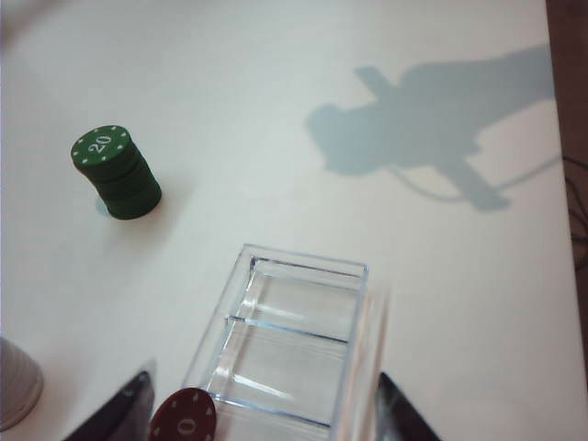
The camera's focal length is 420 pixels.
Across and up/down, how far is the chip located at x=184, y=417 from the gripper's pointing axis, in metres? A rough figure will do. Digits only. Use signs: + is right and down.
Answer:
(-0.04, 0.09)
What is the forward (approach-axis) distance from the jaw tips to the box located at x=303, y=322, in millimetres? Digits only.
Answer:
116
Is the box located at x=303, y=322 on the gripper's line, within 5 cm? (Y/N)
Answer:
N.
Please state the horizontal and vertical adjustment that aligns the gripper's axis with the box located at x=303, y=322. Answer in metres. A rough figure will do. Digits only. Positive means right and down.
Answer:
(0.01, 0.09)
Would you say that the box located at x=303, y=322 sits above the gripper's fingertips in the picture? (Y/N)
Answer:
Y.
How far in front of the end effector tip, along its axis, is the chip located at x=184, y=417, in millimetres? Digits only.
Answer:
56
